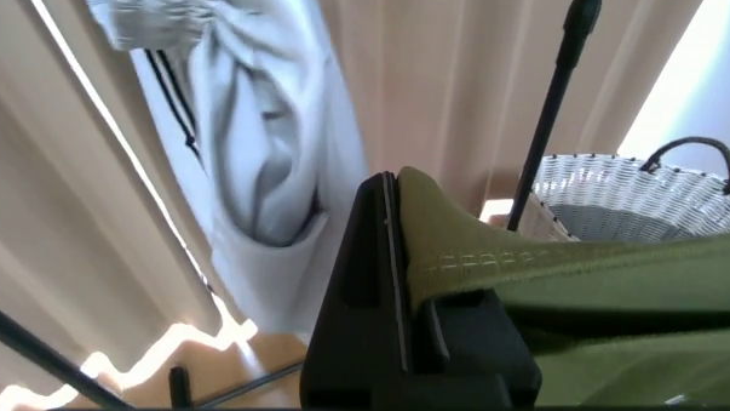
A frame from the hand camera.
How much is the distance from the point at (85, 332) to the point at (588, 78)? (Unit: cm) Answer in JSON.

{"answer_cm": 131.0}

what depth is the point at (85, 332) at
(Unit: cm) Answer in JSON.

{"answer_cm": 84.1}

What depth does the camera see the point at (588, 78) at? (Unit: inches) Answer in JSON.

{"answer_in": 38.9}

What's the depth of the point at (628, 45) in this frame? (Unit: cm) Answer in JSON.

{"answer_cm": 97.2}

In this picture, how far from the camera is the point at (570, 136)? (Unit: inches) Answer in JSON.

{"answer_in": 44.1}

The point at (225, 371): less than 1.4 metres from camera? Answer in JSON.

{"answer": true}

